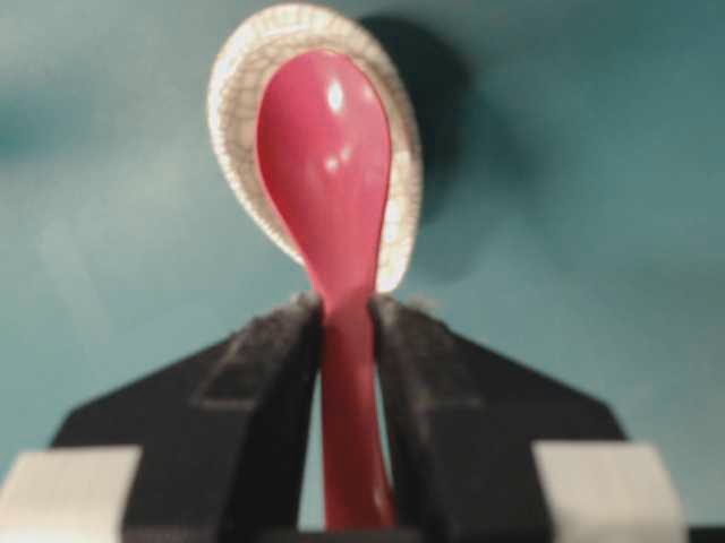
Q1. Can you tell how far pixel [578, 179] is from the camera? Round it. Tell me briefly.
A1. Roughly 22 cm.

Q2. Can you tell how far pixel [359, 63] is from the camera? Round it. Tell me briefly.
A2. Roughly 21 cm.

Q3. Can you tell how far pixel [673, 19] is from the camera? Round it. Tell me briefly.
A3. Roughly 21 cm.

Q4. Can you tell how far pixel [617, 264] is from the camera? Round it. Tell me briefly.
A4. Roughly 23 cm.

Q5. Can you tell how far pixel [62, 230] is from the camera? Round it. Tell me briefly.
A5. Roughly 28 cm.

